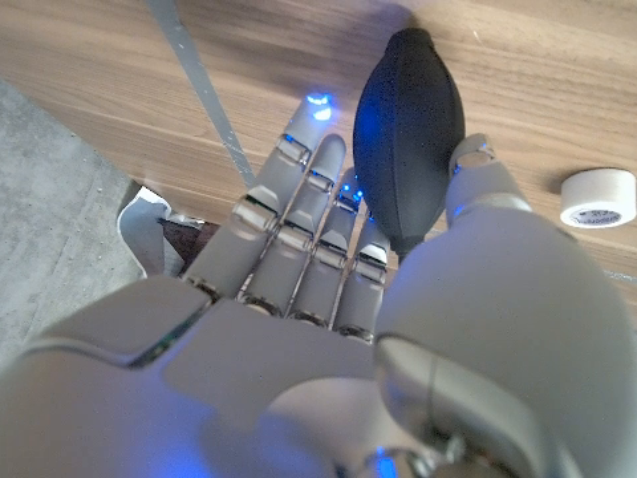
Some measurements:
If you stretched a string from the point at [621, 279] straight to the tape roll at [599, 197], how long would it be in cm?
27.5 centimeters.
how far away is the point at [539, 167] from the camera in this shot
In cm, please.
20.9 centimeters.
